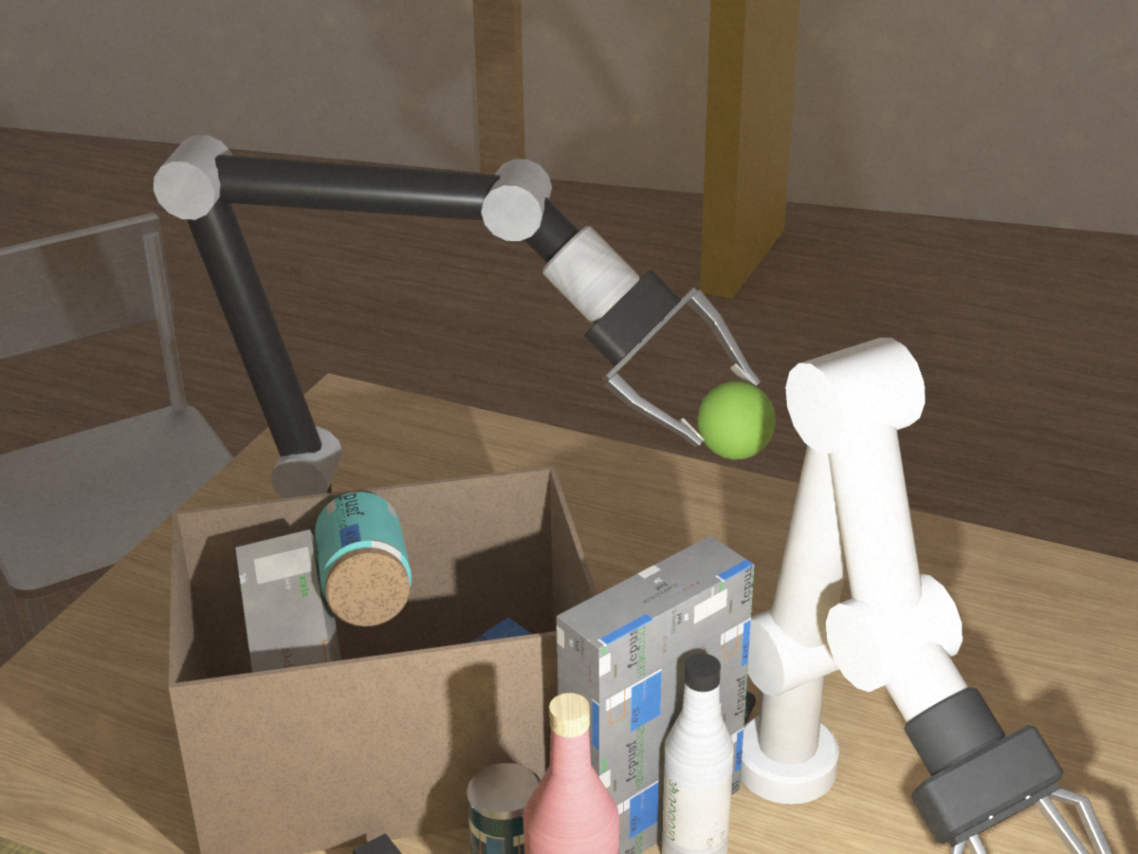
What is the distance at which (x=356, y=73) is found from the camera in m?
4.960

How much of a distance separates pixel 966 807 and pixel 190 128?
14.616 feet

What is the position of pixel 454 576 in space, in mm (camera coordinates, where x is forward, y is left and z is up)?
(1667, 119, -156)

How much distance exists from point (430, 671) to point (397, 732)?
2.88 inches

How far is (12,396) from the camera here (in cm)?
392.8

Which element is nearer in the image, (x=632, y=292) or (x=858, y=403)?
(x=858, y=403)

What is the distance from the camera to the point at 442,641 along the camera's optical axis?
5.613 ft

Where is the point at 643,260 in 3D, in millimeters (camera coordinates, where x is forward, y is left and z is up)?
(4507, -210, 469)

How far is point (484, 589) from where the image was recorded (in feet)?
5.526

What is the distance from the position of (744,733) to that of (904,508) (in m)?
0.374

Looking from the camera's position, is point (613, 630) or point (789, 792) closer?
point (613, 630)

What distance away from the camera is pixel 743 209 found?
4.217 meters

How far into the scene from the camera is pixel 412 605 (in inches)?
66.04

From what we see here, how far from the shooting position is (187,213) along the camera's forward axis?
62.53 inches

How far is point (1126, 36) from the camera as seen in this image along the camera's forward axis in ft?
14.180

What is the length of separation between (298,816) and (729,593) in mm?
444

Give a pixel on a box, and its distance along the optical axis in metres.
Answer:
(646,671), 1.359 metres

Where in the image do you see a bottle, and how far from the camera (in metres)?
[698, 767], 1.374 metres

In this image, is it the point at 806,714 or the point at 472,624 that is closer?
the point at 806,714
